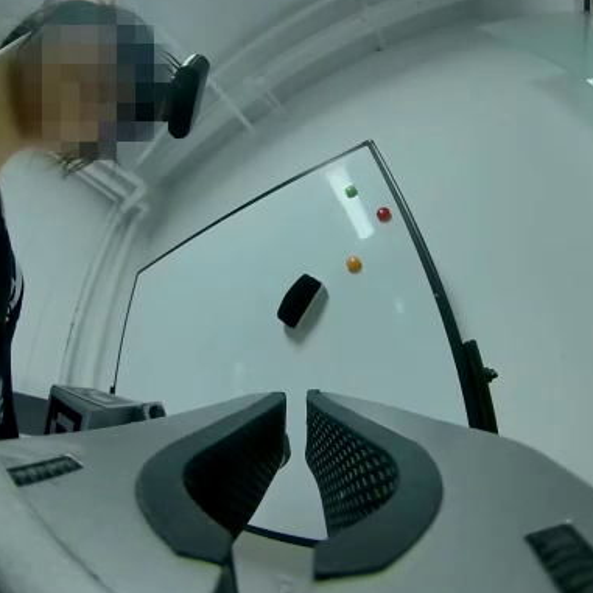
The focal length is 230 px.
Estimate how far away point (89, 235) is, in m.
1.509
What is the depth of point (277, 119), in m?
1.760
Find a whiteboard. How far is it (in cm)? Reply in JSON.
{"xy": [204, 335], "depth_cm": 60.4}
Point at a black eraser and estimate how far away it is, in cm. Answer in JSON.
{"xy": [304, 290], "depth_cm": 45.9}
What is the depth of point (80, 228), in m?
1.452
